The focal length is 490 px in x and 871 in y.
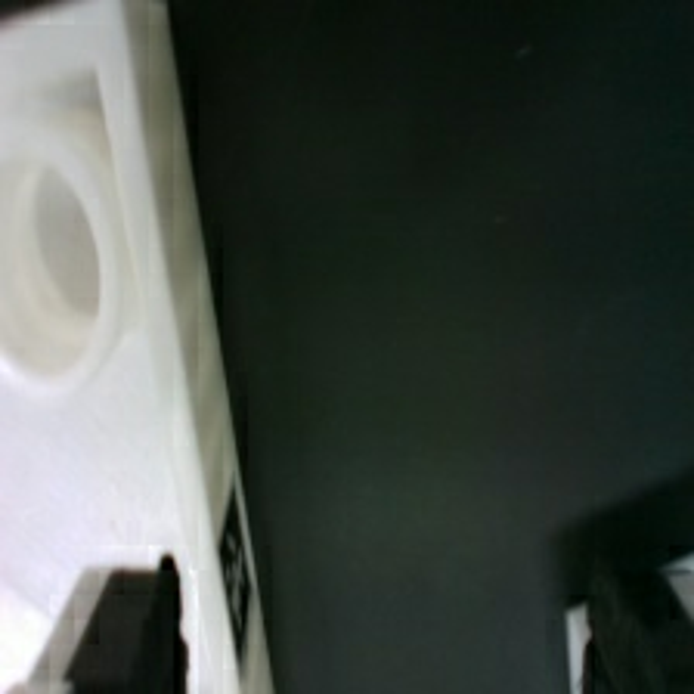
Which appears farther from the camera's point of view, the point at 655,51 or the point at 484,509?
the point at 484,509

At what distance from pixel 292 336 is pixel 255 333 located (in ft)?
0.035

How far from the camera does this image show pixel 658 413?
15.2cm

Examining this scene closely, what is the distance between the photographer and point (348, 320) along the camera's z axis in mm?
141

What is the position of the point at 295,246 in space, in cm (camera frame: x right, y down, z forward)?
(-1.6, -1.5, 13.6)

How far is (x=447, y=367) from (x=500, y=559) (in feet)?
0.139

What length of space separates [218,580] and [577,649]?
0.120m

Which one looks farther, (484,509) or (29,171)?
(484,509)

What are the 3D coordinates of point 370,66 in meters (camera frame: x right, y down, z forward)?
(0.005, -0.041, 0.128)

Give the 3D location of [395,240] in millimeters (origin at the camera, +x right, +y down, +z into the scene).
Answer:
(12, -16, 137)

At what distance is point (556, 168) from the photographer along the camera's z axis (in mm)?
136

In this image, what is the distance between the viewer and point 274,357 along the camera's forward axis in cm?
14.2

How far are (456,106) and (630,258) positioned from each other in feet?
0.190

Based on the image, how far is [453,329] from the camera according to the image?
0.470ft

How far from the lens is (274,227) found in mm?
135

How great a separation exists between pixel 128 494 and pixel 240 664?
4.5cm

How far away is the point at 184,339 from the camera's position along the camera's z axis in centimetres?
11.4

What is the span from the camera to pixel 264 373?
0.142 meters

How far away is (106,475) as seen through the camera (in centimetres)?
14.3

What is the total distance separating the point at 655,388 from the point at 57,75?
17.4 centimetres
